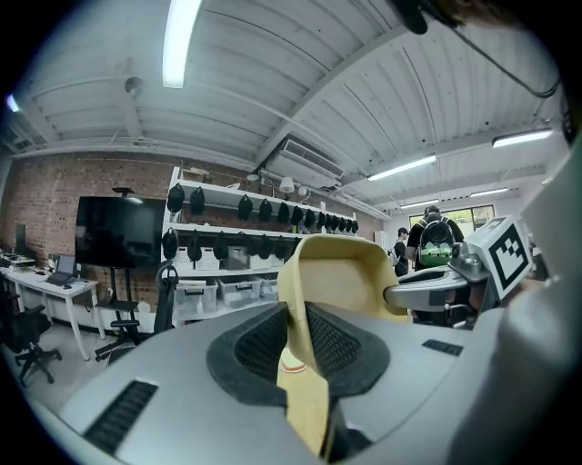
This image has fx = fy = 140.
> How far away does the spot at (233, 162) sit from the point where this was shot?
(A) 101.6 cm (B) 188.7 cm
B
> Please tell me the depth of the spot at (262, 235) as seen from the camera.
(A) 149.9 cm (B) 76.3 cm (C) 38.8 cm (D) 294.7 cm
A
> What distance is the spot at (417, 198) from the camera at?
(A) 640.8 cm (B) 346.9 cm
B
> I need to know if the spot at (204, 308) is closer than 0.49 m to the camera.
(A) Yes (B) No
B
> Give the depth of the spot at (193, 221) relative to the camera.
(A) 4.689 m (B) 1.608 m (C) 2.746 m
B
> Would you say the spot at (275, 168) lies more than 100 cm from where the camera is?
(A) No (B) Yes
B
